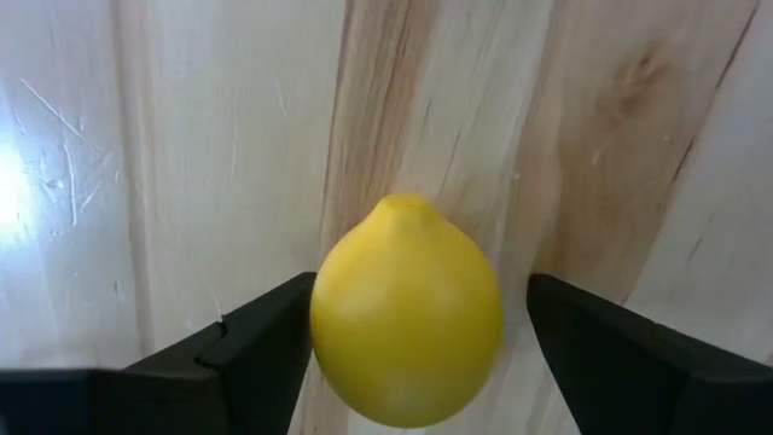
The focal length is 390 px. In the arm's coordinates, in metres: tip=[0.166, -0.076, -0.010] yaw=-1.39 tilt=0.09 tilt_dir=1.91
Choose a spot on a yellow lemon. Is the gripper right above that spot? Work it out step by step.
Yellow lemon: at (407, 311)
Going straight down, the gripper lands at: (426, 289)
Gap right in the picture ≈ -0.005 m
Gap up in the picture ≈ 0.007 m, after correcting for the viewing angle (in raw pixels, the point is below the landing spot)
Picture right, in the arm's axes = (cos(yaw), sin(yaw)) = (cos(-1.39), sin(-1.39)) = (0.180, -0.984)
Picture up, in the arm's axes = (-sin(yaw), cos(yaw)) = (0.984, 0.180)
Move = gap right × picture right + gap up × picture up = -0.005 × (0.180, -0.984) + 0.007 × (0.984, 0.180) = (0.006, 0.006) m
Target = tip + move = (0.166, -0.076) + (0.006, 0.006) = (0.172, -0.070) m
Distance to move = √(0.006² + 0.006²) = 0.008 m
Lined up (within 0.02 m)? 0.008 < 0.02, so yes
